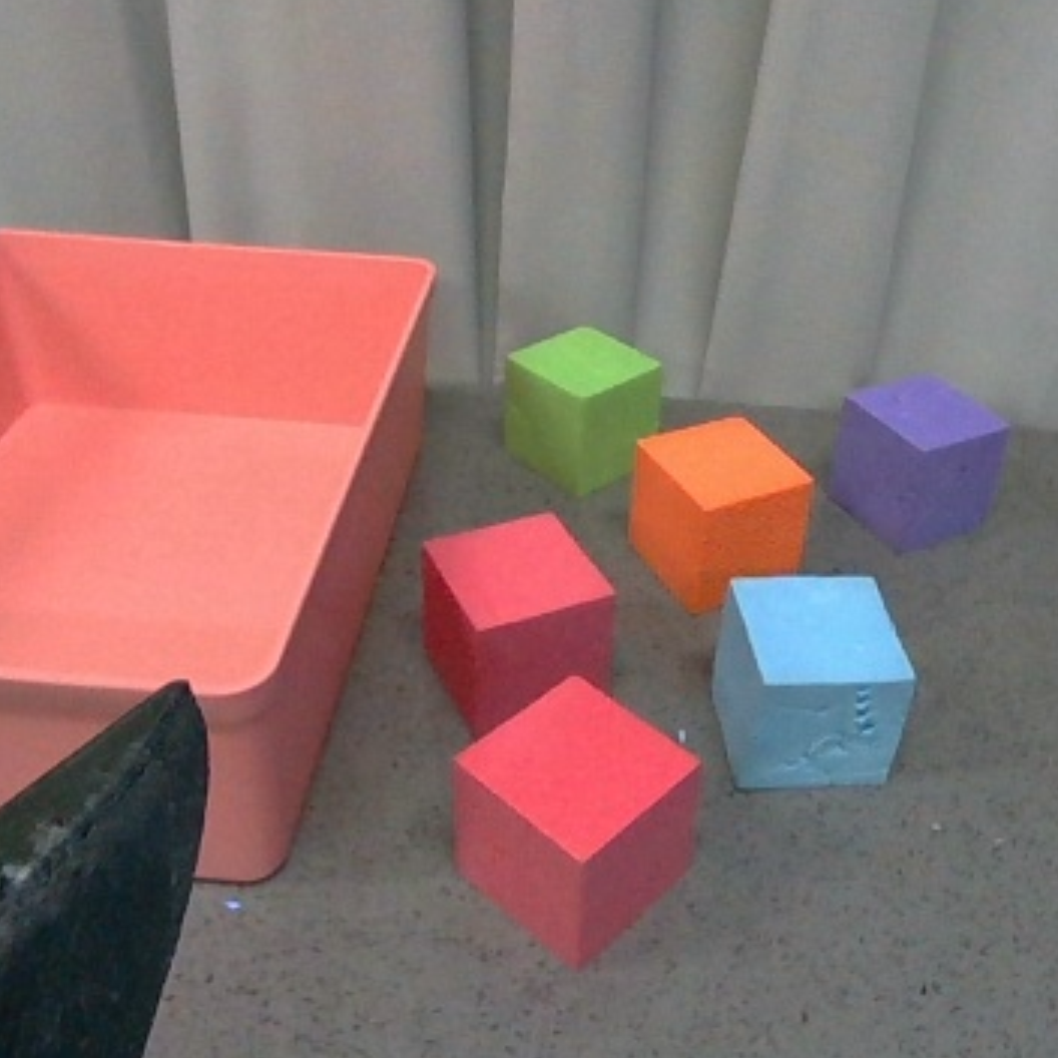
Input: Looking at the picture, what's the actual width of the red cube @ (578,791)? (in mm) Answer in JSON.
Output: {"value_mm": 83}
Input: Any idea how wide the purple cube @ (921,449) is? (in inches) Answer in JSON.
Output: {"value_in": 3.2}
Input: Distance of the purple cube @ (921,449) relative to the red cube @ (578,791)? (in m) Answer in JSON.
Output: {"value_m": 0.273}
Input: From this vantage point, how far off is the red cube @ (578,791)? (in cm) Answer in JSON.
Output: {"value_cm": 38.2}
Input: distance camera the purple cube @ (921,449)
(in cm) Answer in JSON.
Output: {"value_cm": 56.8}
